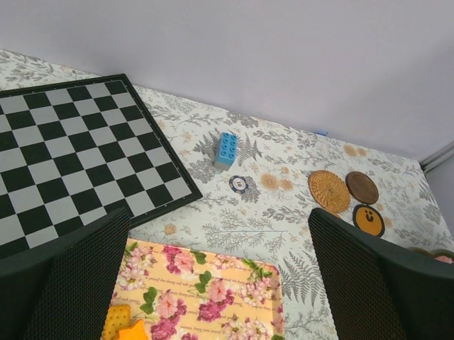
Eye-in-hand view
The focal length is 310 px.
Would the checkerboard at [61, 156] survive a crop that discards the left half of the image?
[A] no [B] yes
A
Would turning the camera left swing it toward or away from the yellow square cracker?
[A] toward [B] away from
A
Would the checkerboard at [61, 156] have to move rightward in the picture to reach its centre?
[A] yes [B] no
A
